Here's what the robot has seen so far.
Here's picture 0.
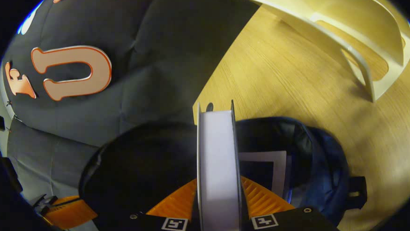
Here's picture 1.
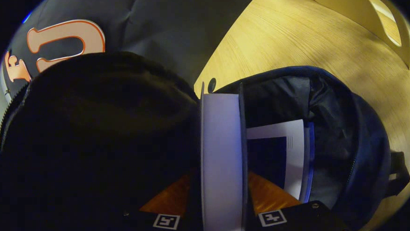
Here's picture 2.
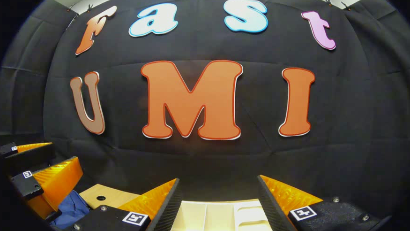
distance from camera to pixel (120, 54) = 51.2 cm
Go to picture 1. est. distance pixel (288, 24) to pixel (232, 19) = 23.6 cm
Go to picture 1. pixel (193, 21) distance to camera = 37.3 cm
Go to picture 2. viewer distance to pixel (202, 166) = 55.5 cm
